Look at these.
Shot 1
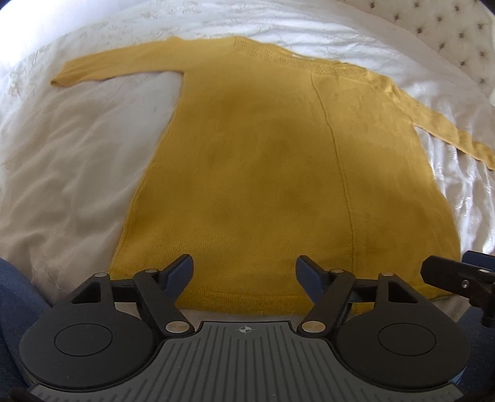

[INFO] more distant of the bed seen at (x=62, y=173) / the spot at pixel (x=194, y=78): the spot at pixel (x=194, y=78)
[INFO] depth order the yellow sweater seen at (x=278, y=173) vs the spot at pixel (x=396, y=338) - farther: the yellow sweater seen at (x=278, y=173)
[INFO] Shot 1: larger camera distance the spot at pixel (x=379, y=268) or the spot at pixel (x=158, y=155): the spot at pixel (x=158, y=155)
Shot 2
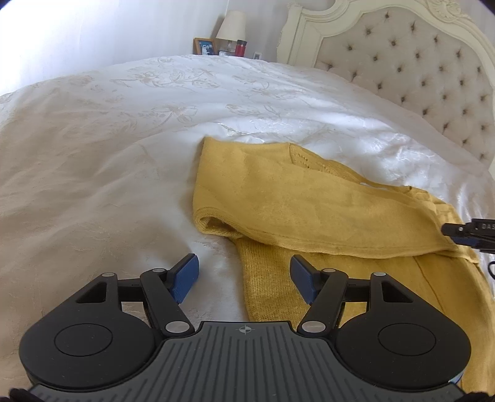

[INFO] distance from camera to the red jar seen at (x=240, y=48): 1097 mm
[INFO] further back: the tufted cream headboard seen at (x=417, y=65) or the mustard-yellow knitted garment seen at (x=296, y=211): the tufted cream headboard
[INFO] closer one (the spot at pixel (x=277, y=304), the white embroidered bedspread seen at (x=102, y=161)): the spot at pixel (x=277, y=304)
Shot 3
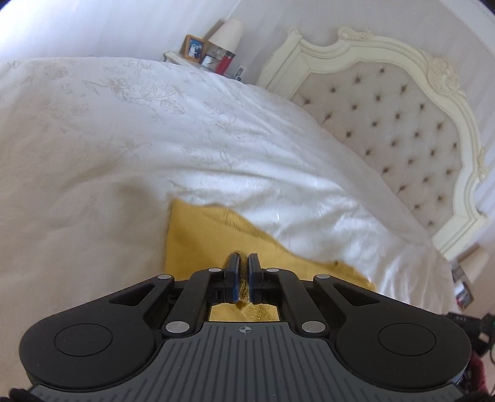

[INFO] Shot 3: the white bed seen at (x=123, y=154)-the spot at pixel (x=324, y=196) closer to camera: the white bed seen at (x=123, y=154)
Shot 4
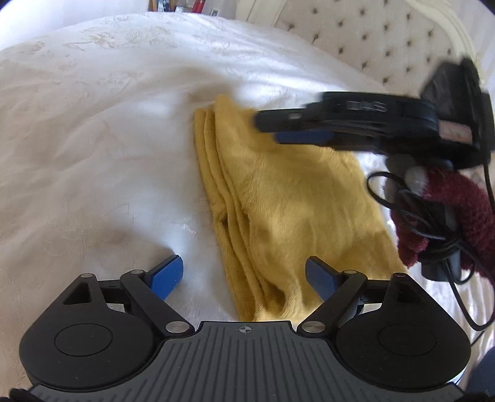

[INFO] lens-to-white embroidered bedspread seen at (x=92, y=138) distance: 167 mm
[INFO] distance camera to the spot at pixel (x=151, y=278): 93 mm
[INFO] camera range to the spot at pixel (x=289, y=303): 129 mm
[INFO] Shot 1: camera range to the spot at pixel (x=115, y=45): 356 mm
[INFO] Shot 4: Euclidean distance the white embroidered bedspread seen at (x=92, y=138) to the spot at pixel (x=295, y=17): 1341 mm
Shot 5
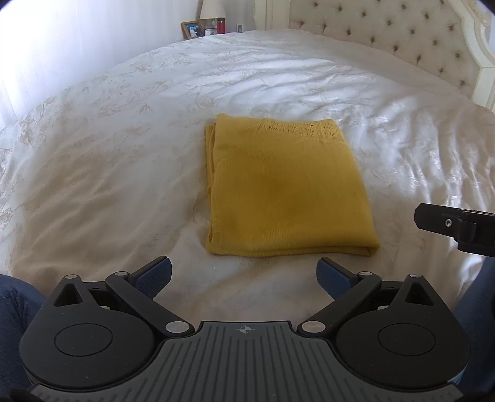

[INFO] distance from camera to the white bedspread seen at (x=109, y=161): 312 mm
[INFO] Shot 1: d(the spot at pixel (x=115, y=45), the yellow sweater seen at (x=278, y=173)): 477 mm
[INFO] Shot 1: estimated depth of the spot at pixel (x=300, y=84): 318 mm
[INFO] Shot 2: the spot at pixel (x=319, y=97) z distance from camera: 566 mm
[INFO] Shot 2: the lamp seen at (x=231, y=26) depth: 1171 mm
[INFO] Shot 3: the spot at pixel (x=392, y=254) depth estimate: 587 mm
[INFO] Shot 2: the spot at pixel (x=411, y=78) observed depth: 863 mm
